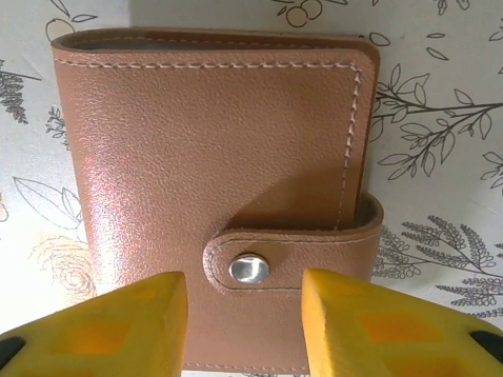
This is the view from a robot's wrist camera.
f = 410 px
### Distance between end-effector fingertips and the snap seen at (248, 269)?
0.6 cm.

